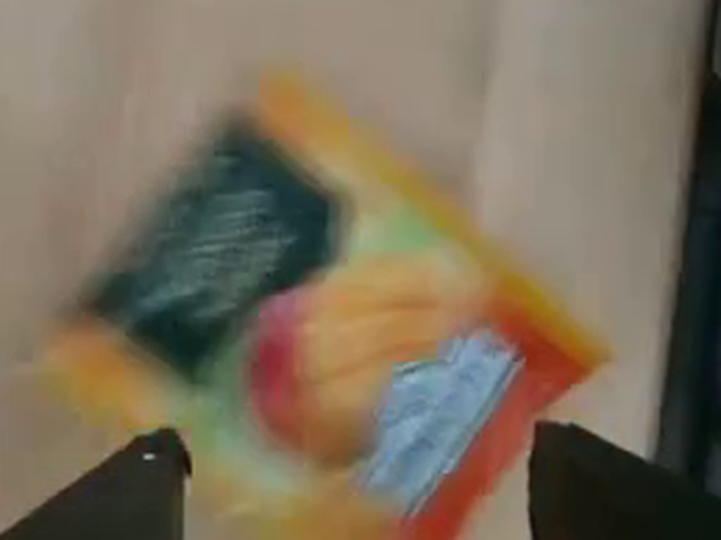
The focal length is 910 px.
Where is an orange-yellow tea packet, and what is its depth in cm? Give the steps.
Position in the image: (327, 340)
Edge pixels: (150, 216), (501, 472)
Apparent span = sqrt((501 - 150)^2 + (472 - 216)^2) = 434 px
Real span ≈ 7.3 cm
Depth = focal length * real span / apparent span = 910 * 7.3 / 434 = 15.3 cm
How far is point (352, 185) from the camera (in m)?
0.153
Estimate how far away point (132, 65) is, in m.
0.146
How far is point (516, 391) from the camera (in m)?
0.156
